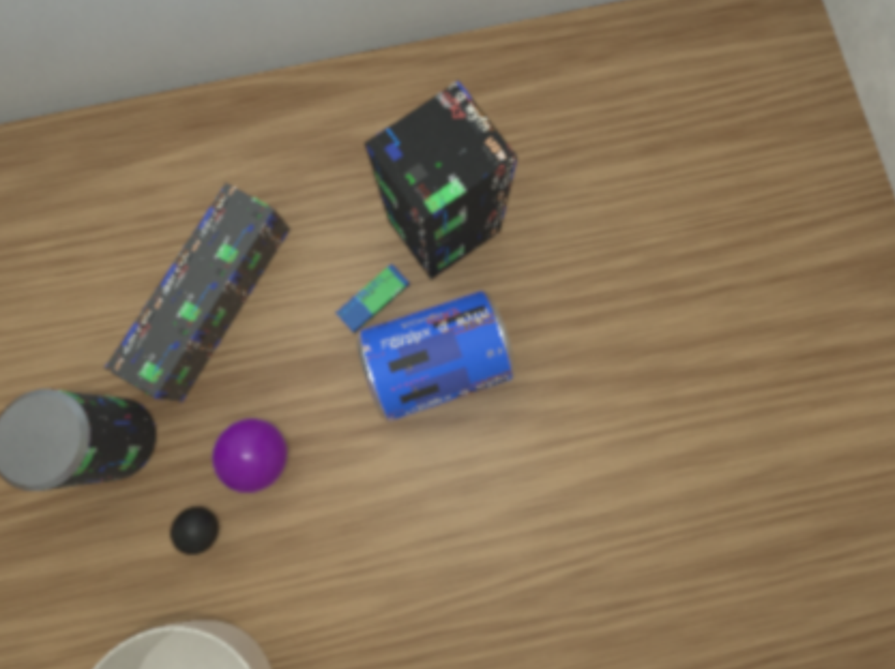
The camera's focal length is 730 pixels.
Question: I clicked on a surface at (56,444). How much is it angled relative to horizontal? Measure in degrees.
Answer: 0

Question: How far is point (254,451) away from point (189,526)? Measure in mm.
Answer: 77

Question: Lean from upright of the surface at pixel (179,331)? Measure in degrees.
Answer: 89

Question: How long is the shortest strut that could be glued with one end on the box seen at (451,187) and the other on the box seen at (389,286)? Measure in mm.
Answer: 16

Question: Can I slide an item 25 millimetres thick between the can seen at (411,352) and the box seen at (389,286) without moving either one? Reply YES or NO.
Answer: NO

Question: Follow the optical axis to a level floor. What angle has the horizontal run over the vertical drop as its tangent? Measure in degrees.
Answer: 8

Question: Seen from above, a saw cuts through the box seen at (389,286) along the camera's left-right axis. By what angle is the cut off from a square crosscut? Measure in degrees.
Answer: 52

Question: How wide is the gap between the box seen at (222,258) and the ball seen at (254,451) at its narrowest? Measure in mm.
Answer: 50

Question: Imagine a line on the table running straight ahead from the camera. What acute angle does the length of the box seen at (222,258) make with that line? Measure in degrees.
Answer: 33

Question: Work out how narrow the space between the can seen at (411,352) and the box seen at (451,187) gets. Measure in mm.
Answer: 29

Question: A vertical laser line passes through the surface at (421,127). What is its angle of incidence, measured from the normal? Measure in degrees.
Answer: 0

